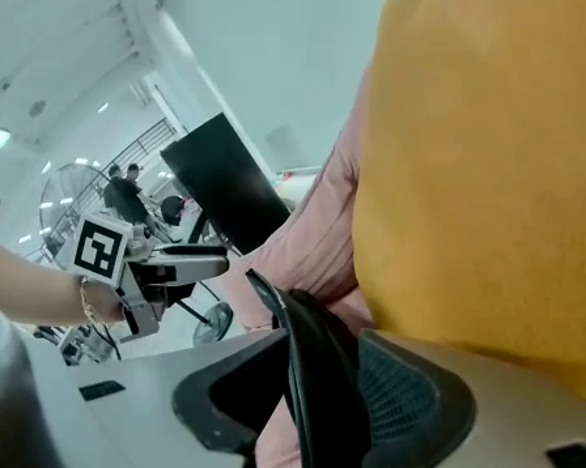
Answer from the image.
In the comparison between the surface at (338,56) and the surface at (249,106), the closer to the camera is the surface at (338,56).
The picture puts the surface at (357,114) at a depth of 13.0 in.
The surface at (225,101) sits 59.9 in from the camera.
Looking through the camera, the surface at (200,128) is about 37.0 in away.
